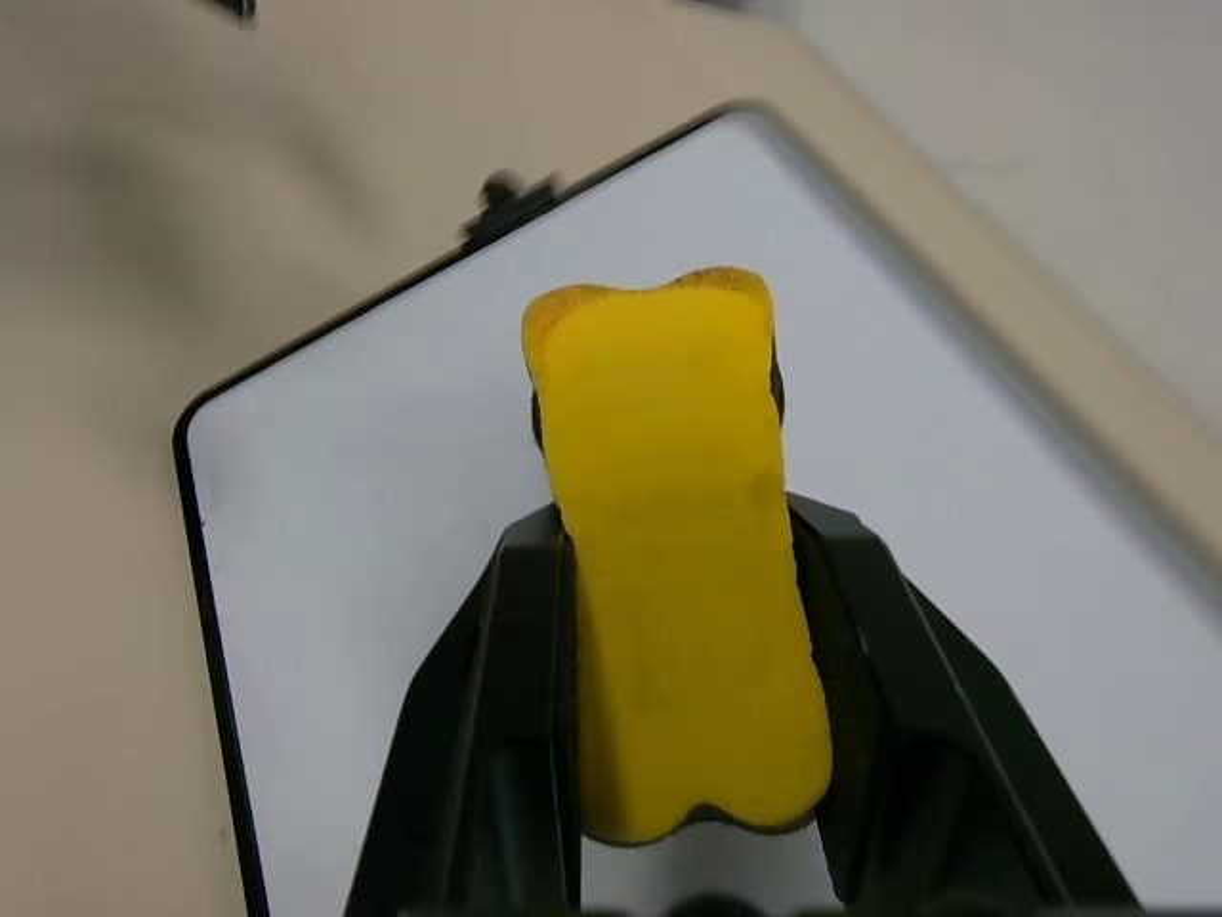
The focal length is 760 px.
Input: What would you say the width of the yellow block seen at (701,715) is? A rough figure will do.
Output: Looks like 2 centimeters.
